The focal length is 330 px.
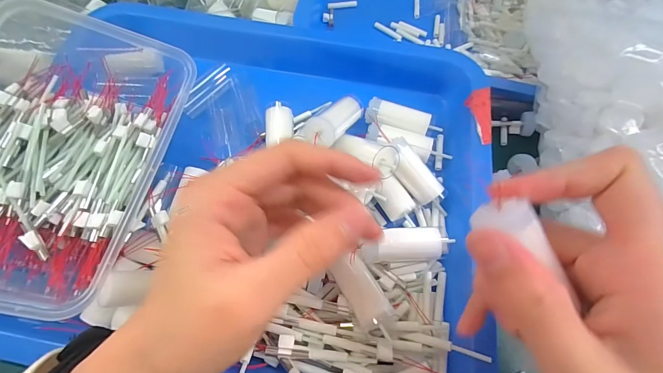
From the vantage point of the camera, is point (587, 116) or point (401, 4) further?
point (401, 4)

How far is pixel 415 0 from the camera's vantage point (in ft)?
1.160

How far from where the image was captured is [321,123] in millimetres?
207

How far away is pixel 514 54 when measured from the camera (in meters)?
0.321

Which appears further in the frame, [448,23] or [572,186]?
[448,23]

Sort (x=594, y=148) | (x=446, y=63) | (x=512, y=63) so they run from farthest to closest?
(x=512, y=63), (x=446, y=63), (x=594, y=148)

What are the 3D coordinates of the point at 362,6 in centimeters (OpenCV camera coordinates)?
(3.2, -18.6, 34.4)

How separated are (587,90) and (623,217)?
0.505 feet

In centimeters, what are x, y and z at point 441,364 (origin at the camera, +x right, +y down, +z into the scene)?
(6.2, 10.0, 18.7)

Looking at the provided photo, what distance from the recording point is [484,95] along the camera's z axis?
24.8 cm

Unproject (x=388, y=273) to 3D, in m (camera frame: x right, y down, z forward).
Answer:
(0.036, 0.054, 0.208)

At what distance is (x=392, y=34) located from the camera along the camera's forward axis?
12.86 inches

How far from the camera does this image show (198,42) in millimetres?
285

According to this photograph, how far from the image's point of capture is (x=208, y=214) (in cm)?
12.4

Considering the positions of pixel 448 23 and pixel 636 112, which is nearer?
pixel 636 112

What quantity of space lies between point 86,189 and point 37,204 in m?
0.025

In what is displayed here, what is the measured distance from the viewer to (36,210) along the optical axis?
0.596 feet

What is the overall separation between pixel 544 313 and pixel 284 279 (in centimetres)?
8.5

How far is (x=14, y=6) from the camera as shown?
0.198m

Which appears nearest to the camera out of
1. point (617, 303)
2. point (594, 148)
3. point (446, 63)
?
point (617, 303)

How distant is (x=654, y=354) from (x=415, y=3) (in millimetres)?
351

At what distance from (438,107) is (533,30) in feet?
0.351

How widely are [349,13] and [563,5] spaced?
18.8cm
